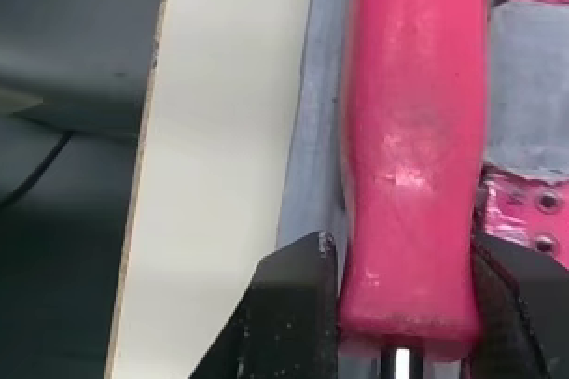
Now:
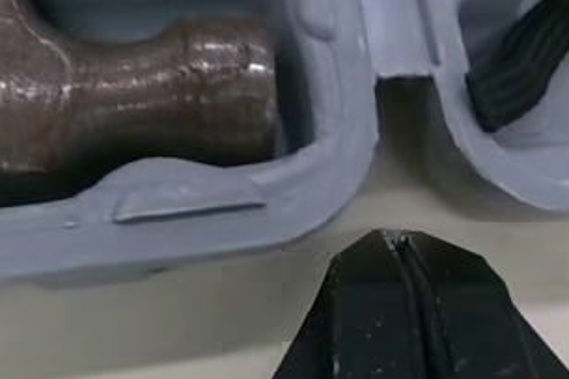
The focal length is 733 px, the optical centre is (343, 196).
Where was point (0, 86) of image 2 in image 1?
out of view
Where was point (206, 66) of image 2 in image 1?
out of view
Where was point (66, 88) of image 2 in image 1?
out of view
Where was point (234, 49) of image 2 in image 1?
out of view
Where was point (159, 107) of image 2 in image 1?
out of view
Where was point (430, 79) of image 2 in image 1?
out of view
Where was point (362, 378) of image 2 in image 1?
on the gripper
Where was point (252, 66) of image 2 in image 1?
out of view
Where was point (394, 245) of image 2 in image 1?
on the gripper
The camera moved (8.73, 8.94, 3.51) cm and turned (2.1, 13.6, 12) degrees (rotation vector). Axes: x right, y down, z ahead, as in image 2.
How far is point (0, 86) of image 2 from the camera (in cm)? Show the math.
Match in image 1: out of view, so can't triangulate
Depth ≈ 8.0 cm
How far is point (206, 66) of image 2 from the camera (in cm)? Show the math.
Match in image 1: out of view, so can't triangulate
Depth ≈ 8.5 cm
